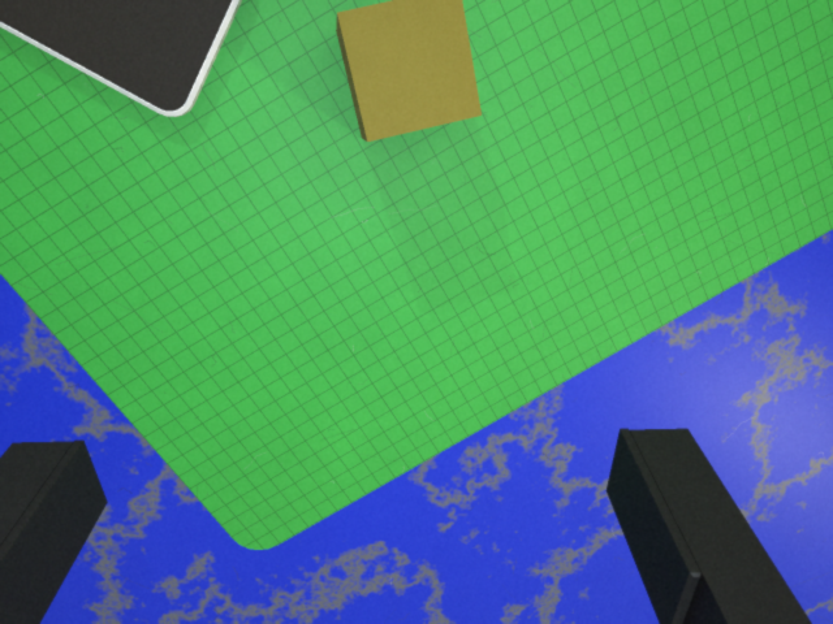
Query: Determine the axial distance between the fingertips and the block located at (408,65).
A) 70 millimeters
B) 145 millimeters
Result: B
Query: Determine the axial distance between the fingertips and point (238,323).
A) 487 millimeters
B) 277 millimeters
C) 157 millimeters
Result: C
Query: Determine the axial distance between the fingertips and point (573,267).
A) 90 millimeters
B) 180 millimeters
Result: B
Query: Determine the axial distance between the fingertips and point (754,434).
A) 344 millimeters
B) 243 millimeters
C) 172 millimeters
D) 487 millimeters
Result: C
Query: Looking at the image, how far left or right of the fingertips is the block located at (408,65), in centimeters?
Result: right by 1.2 centimeters
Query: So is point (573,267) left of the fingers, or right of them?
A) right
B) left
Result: A
